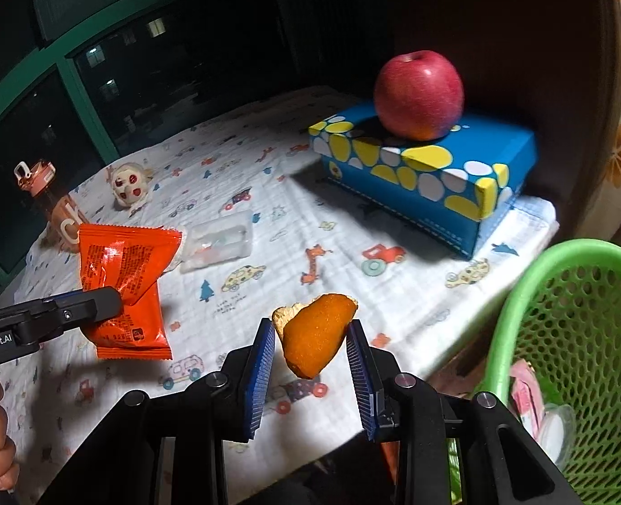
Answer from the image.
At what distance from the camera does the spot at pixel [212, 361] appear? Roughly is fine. Roughly 22 cm from the viewpoint.
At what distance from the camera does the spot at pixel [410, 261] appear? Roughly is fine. Roughly 24 cm from the viewpoint.
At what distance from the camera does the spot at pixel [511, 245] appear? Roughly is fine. Roughly 21 cm from the viewpoint.
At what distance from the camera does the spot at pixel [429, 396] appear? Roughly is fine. Roughly 7 cm from the viewpoint.
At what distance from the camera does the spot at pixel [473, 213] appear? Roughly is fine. Roughly 18 cm from the viewpoint.
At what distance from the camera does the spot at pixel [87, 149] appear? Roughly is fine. Roughly 51 cm from the viewpoint.
